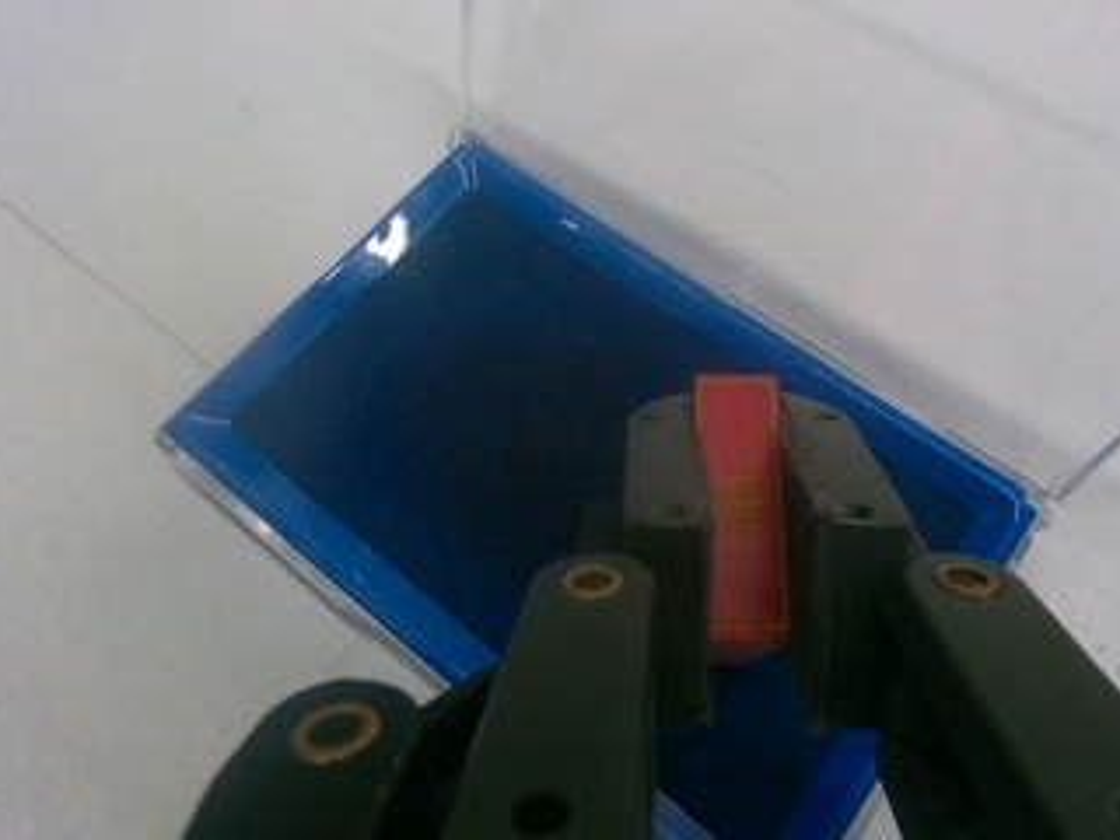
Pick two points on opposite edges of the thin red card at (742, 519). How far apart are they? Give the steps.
Real span: about 3.8 cm
Edge pixels: (734, 377), (751, 660)
Span in the image = sqrt((751 - 734)^2 + (660 - 377)^2) = 284 px
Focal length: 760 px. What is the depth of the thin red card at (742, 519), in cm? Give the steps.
Distance from the camera = focal length * real span / span in the image = 760 * 3.8 / 284 = 10.2 cm
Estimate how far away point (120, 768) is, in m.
0.130
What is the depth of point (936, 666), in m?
0.063
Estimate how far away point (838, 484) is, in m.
0.082
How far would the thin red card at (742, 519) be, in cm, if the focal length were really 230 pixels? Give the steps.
Distance from the camera = focal length * real span / span in the image = 230 * 3.8 / 284 = 3.1 cm
